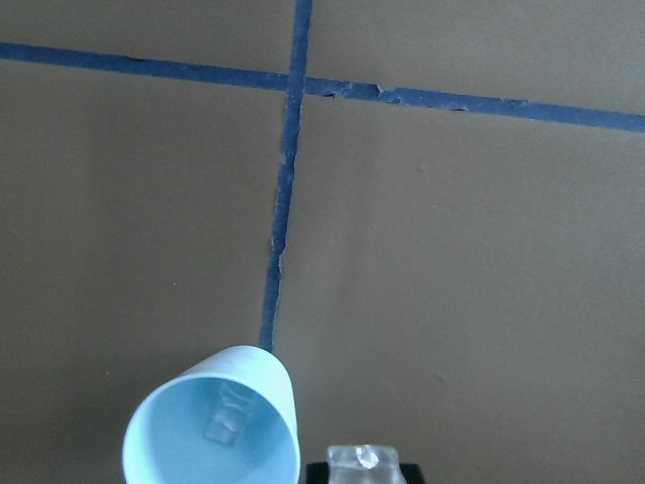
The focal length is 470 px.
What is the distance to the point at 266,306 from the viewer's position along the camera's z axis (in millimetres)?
282

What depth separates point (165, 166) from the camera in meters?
0.278

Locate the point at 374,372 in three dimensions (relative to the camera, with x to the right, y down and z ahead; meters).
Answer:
(0.031, 0.080, 0.283)

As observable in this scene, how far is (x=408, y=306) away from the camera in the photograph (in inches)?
11.07

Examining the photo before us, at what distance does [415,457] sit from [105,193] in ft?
0.812

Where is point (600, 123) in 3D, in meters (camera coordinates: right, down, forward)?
(0.163, -0.069, 0.275)

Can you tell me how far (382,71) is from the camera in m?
0.274

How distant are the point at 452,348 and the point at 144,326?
0.614 feet

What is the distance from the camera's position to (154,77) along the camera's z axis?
0.905 ft

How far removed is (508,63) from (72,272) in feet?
0.948

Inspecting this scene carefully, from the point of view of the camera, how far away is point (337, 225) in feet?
0.916

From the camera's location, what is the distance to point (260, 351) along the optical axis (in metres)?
0.277

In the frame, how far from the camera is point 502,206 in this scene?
0.278 m

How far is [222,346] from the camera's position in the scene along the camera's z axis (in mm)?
284

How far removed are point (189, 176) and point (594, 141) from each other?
24.1cm

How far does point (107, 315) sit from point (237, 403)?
0.096 metres

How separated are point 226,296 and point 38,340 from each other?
0.389 feet

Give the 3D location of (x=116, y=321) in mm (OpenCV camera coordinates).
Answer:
(-126, 49, 284)
